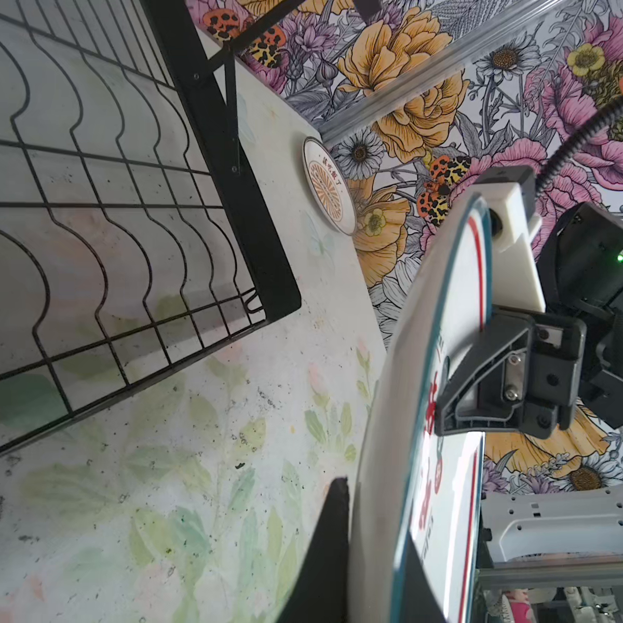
Which way and how far, horizontally and vertically, to line the fingers up with the black dish rack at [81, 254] in inches? Digits only. Positive means right and down.
Answer: (-7.5, -0.2)
What's the forward offset of the black dish rack from the fingertips along the tool axis in inches? Digits only.
Answer: 6.7
